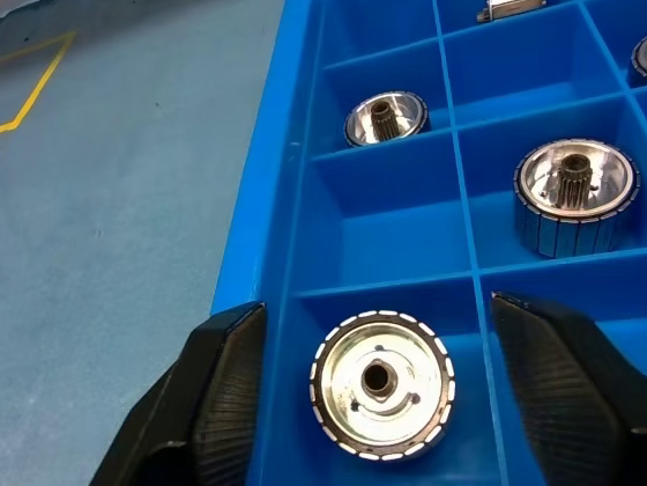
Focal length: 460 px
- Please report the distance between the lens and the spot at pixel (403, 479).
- 126 mm
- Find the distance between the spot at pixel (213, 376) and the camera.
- 71 mm
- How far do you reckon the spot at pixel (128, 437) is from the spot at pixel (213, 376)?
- 14 mm
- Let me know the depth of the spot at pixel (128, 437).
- 64 mm
